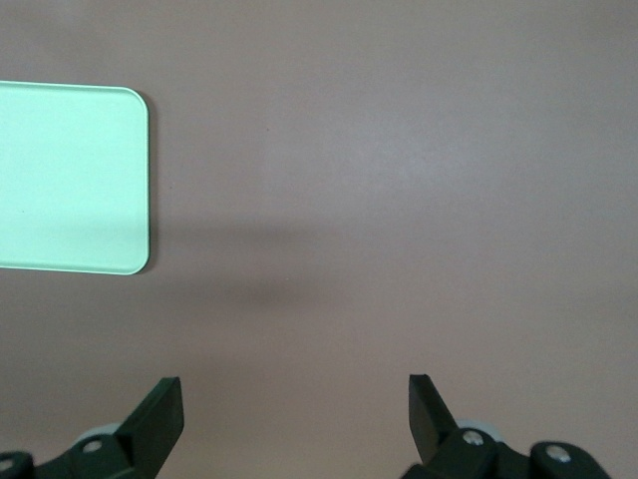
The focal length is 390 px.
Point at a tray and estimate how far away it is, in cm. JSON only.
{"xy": [74, 140], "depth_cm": 54.7}
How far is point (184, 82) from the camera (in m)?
0.535
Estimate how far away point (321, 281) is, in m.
0.568
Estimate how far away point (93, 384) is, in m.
0.602
